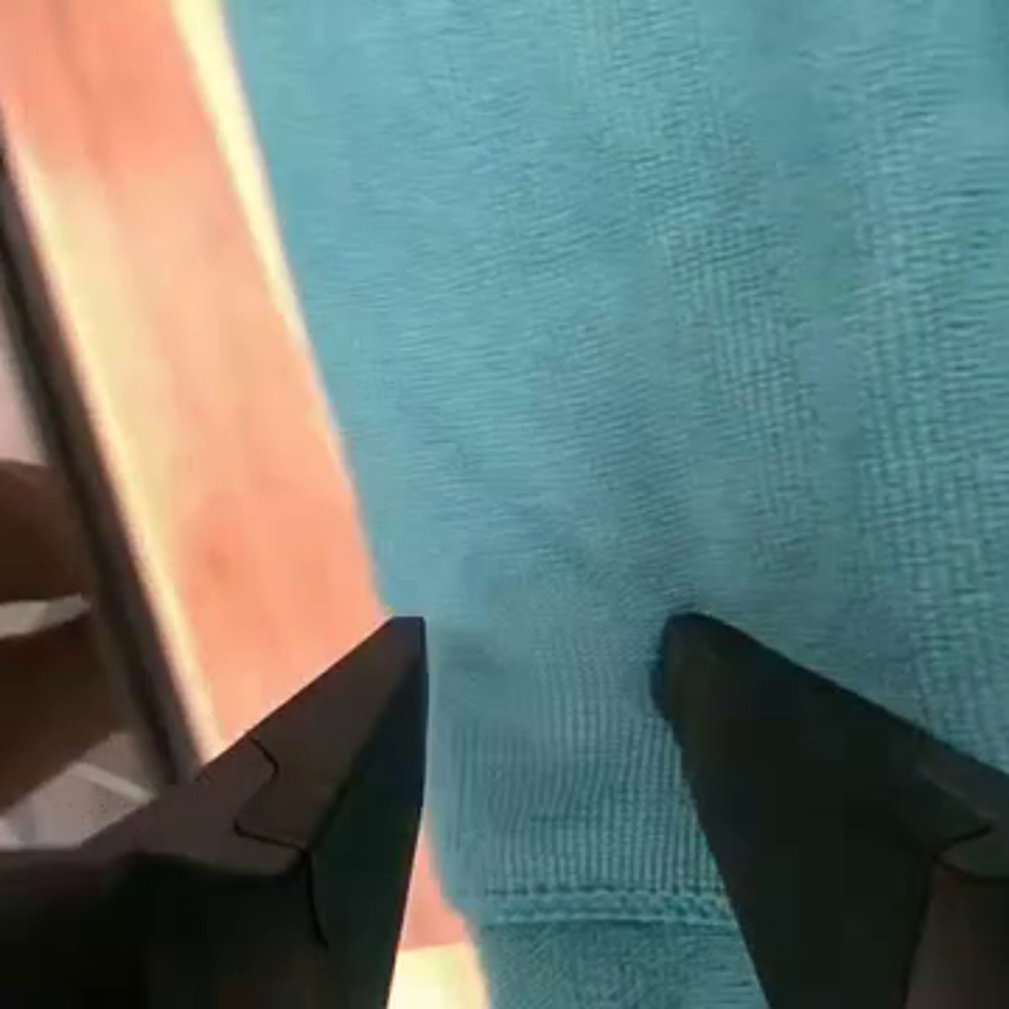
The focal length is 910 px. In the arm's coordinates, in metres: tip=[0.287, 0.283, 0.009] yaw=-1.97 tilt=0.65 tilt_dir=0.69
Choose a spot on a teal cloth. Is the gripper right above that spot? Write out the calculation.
Teal cloth: pixel (842, 304)
Spot straight below the gripper: (598, 650)
Error right in the picture ≈ 0.028 m
Error up in the picture ≈ 0.041 m
Picture right, in the arm's axes = (cos(yaw), sin(yaw)) = (cos(-1.97), sin(-1.97)) = (-0.389, -0.921)
Picture up, in the arm's axes = (-sin(yaw), cos(yaw)) = (0.921, -0.389)
Move = error right × picture right + error up × picture up = 0.028 × (-0.389, -0.921) + 0.041 × (0.921, -0.389) = (0.027, -0.042) m
Goal = tip + move = (0.287, 0.283) + (0.027, -0.042) = (0.314, 0.241) m
Length of the move = √(0.027² + (-0.042)²) = 0.050 m
Lined up (within 0.02 m)? 0.050 ≥ 0.02, so no
